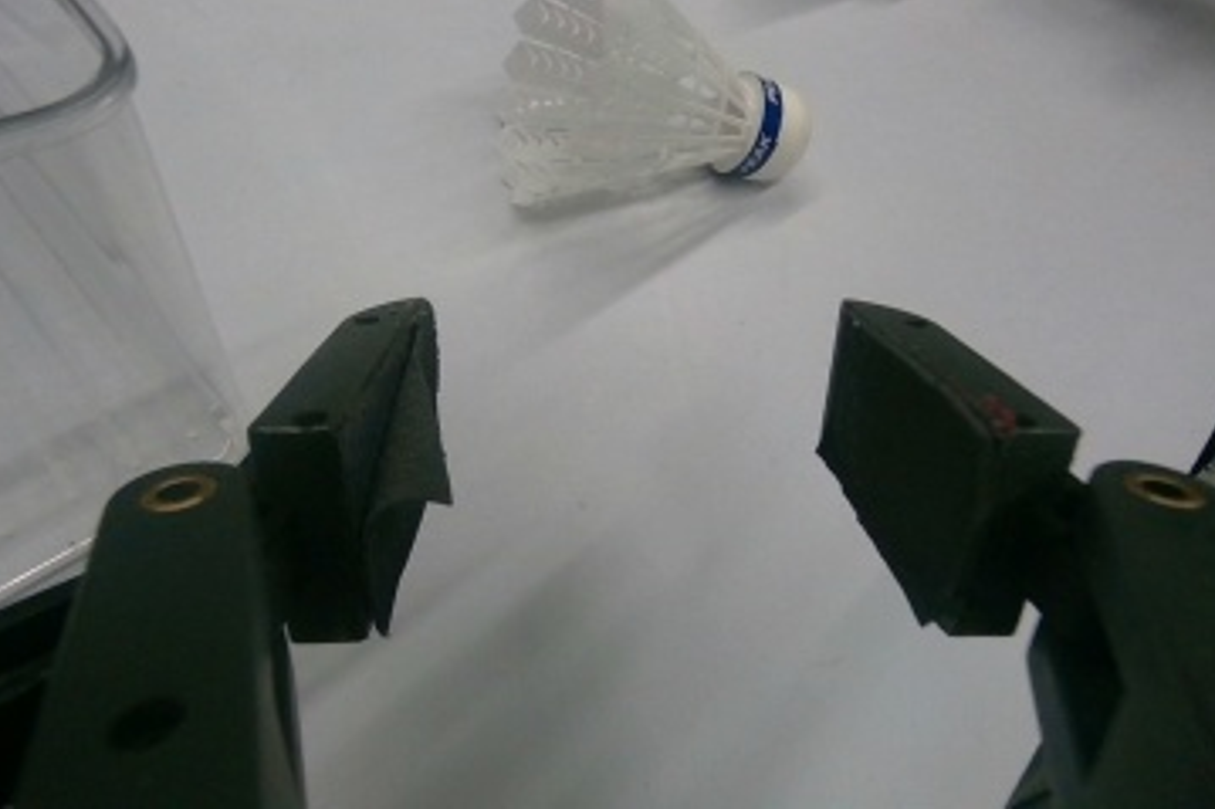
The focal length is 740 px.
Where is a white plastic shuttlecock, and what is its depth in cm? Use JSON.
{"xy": [634, 106], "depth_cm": 17.0}
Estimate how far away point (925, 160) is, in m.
0.23
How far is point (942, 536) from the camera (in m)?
0.08
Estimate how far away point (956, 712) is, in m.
0.14
